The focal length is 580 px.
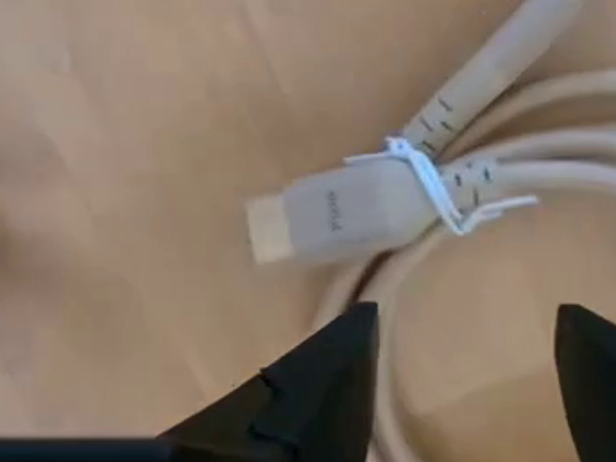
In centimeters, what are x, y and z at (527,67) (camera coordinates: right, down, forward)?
(5.0, -3.8, 12.6)

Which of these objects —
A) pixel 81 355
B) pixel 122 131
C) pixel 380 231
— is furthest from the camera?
pixel 81 355

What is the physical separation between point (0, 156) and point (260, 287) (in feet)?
0.23

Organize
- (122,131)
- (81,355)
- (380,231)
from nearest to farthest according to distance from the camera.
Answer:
(380,231)
(122,131)
(81,355)

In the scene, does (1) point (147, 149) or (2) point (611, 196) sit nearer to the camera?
(2) point (611, 196)

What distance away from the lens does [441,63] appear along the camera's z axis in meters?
0.14

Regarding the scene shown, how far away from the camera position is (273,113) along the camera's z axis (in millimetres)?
144

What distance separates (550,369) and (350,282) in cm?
6.7

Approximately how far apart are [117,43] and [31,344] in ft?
0.28

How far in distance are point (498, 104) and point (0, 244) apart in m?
0.13

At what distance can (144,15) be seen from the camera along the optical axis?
0.460 feet

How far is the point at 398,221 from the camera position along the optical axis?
127 mm

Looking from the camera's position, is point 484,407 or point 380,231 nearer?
point 380,231

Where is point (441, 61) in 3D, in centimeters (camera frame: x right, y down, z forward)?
(3.2, -4.1, 13.6)

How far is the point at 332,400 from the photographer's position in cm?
7.1

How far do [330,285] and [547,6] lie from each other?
86 millimetres

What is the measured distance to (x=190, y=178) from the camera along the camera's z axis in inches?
5.98

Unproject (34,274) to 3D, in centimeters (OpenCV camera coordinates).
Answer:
(-7.0, 1.1, 16.5)

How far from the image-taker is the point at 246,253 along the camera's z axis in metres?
0.16

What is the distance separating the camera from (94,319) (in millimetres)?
168

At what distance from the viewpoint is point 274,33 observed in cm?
13.8

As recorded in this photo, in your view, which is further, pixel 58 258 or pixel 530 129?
pixel 58 258

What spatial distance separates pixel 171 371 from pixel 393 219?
8.3cm
